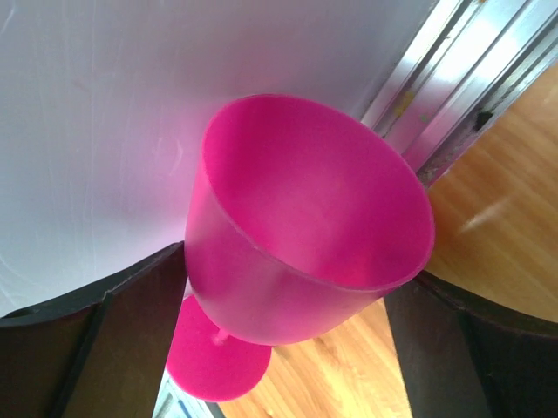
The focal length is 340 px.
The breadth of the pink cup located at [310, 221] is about 75 mm.
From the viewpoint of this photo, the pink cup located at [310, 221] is 150 mm away.
